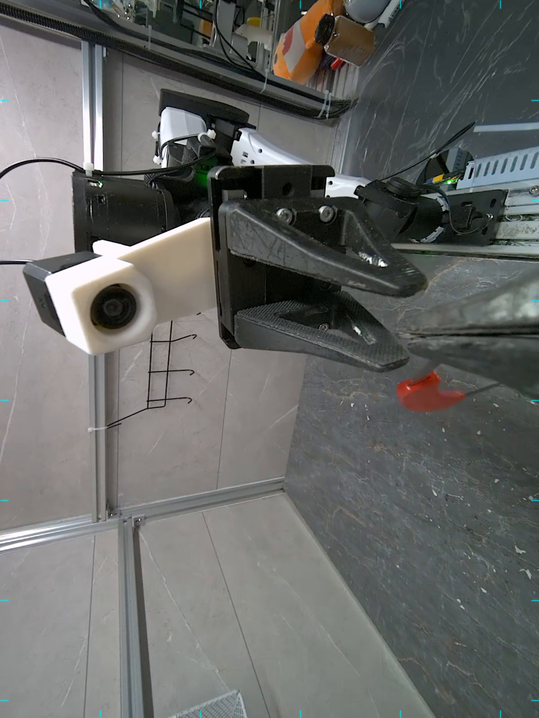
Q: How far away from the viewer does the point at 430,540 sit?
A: 52.6 cm.
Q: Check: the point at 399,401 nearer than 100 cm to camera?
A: Yes.
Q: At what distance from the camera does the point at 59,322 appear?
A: 12.0 cm.
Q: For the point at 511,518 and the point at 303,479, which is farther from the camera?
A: The point at 303,479.
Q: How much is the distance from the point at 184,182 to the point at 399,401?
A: 48.8 cm.
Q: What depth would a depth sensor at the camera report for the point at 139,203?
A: 18.4 cm.
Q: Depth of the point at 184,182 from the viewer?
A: 22.4 cm.
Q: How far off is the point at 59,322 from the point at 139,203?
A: 10.6 cm.
